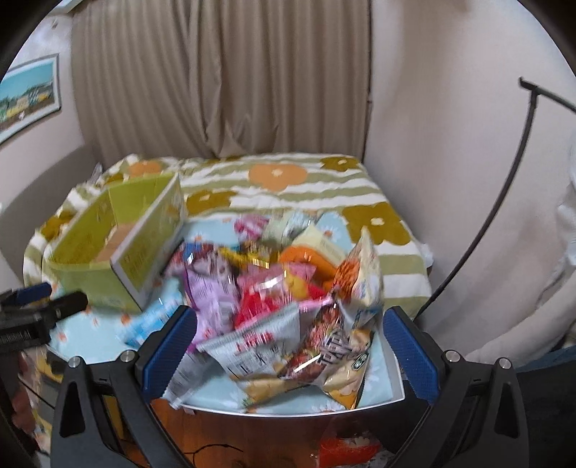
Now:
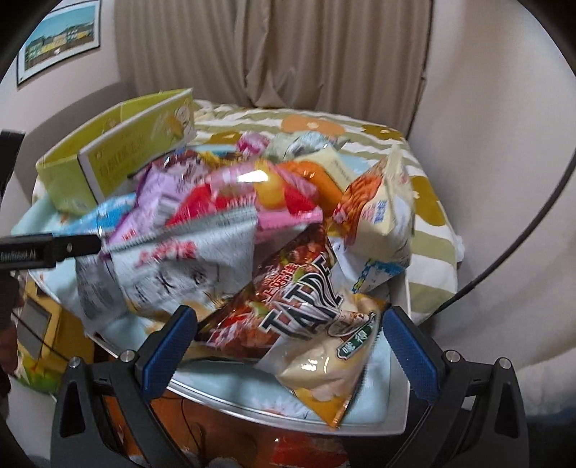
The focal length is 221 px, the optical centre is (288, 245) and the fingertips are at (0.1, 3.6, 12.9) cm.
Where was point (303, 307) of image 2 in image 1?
[337, 348]
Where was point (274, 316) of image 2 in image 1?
[322, 356]
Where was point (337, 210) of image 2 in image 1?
[334, 283]
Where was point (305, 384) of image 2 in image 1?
[336, 387]
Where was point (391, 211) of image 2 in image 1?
[369, 288]
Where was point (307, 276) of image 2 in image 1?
[335, 331]
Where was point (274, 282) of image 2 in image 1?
[315, 336]
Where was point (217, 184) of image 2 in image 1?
[263, 290]
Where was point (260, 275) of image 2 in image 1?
[306, 333]
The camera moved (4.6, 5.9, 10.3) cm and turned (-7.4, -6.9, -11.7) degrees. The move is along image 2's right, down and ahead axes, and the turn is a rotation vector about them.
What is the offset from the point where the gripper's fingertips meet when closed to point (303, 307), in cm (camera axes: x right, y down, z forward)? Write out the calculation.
Same point in image 1: (337, 348)
Lens distortion: too large to triangulate
Depth by eye ≈ 11.1 cm
Right of the camera = (x − centre x) × depth ÷ focal length = (303 − 288) × 11.1 ÷ 221 = 0.8 cm
Down from the camera = (y − centre y) × depth ÷ focal length = (307 − 245) × 11.1 ÷ 221 = 3.1 cm
Offset = (right, down, depth) − fingertips = (0.8, 3.1, 11.1) − (0.1, 3.6, 12.9) = (0.7, -0.5, -1.8) cm
Between the fingers? yes
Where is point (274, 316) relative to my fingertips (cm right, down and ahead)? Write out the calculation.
Same point in image 1: (322, 356)
Lens distortion: noticeable, but triangulation still works here
Without the rotation = (322, 356) rotated by (7.4, 6.9, 11.7) degrees = (327, 331)
Disparity in x = 327 − 274 = 53 px
Pixels from centre = 327 − 288 = 39 px
Depth = (focal length × move right − pixels from centre × move ahead) ÷ disparity = (221 × 4.6 − 39 × 10.3) ÷ 53 = (1016.6 − 401.7) ÷ 53 = 614.9 ÷ 53 = 11.6 cm
Right of the camera ≈ -0.8 cm
Down from the camera ≈ 3.9 cm
Offset = (right, down, depth) − fingertips = (-0.8, 3.9, 11.6) − (0.1, 3.6, 12.9) = (-0.9, 0.3, -1.3) cm
Between the fingers? yes
